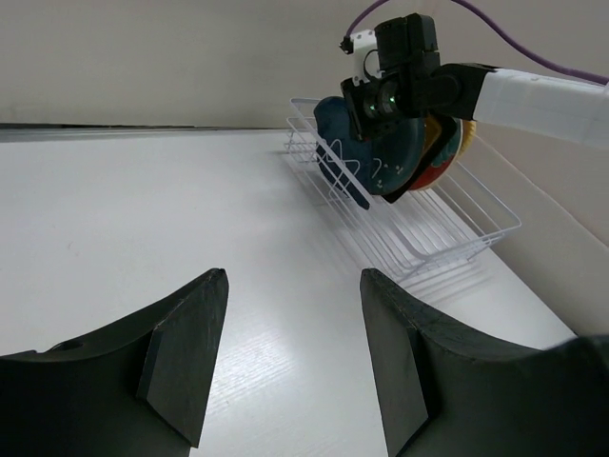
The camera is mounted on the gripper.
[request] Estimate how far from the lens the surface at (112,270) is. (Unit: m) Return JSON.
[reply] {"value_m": 0.464}
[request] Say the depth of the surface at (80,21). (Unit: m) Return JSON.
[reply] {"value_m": 0.526}
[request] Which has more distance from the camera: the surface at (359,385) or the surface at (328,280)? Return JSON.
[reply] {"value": "surface at (328,280)"}
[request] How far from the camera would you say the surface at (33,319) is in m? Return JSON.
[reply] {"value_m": 0.394}
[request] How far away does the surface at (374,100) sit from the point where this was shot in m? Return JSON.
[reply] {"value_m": 0.531}
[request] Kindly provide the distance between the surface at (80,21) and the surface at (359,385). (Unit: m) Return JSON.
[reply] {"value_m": 0.634}
